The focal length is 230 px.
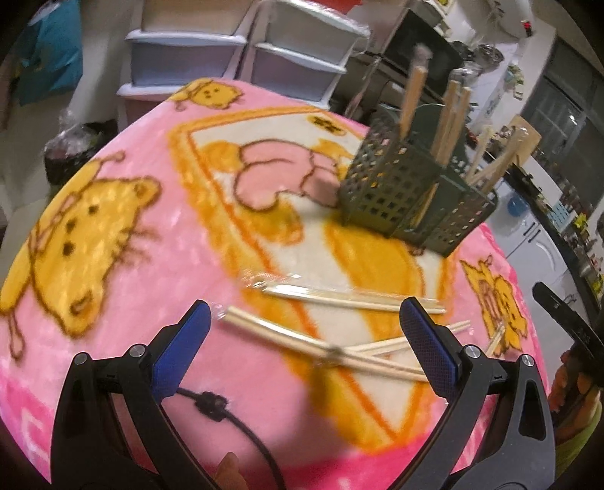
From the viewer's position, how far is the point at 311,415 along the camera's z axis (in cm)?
11.1

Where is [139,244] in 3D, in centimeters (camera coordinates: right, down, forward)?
(-11.9, 0.3, 14.3)

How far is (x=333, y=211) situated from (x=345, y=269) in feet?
0.248

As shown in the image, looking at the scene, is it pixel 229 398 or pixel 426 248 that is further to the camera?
pixel 426 248

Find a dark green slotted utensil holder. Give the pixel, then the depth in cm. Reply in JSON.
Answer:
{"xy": [412, 200], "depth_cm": 21.8}

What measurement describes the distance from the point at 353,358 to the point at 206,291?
0.109 metres

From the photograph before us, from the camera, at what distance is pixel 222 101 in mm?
372

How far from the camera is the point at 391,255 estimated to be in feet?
0.775

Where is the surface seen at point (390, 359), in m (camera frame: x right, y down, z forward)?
(0.069, 0.092, 0.154)

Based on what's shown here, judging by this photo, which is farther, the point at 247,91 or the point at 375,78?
the point at 375,78

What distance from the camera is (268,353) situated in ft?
0.428

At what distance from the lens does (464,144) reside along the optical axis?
8.99 inches

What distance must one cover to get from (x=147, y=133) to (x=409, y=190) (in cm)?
32.1

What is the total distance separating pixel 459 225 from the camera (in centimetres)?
24.0

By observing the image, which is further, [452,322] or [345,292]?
[452,322]

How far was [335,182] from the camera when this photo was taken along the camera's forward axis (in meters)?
0.293

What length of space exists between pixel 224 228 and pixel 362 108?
3.700ft

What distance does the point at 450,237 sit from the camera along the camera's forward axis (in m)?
0.257

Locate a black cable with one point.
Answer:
[227, 411]
